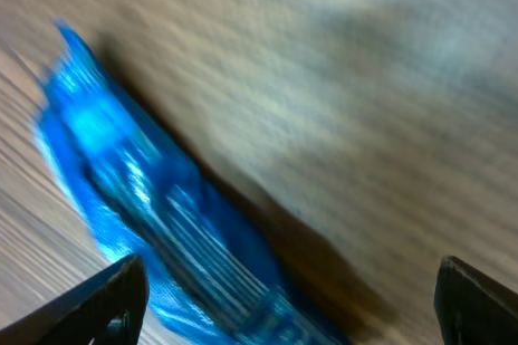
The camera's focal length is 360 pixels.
To face the blue packet head-on, the hand should translate 2.4 cm left and 4.3 cm down.
Counting only the direction the gripper points, the blue packet is ahead of the jaw tips by 3.1 cm.
